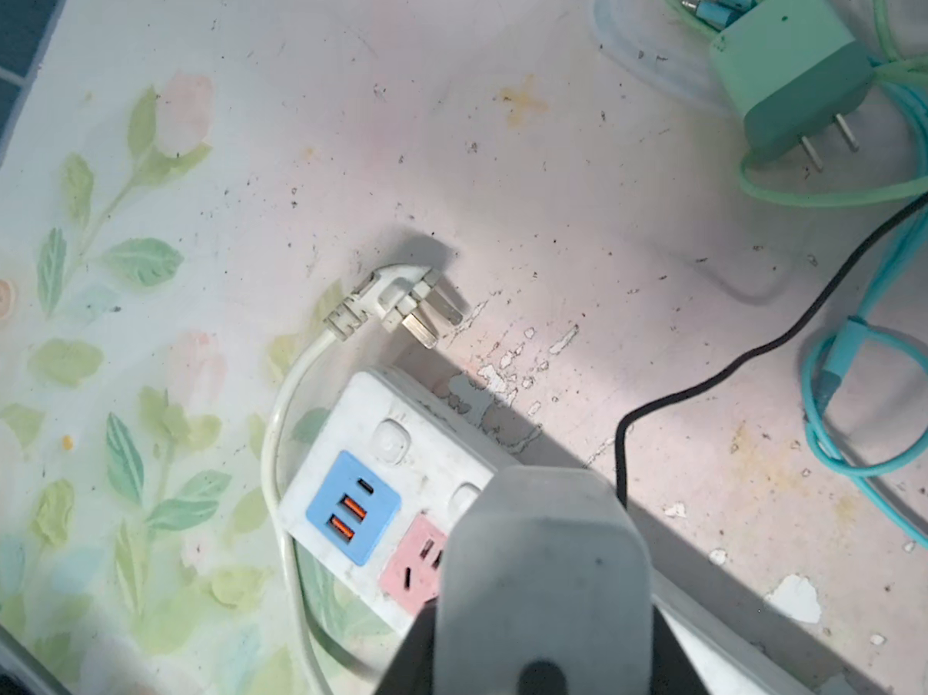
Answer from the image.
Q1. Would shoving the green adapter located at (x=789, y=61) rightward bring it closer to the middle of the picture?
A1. no

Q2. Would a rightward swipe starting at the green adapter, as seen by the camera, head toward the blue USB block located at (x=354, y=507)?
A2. no

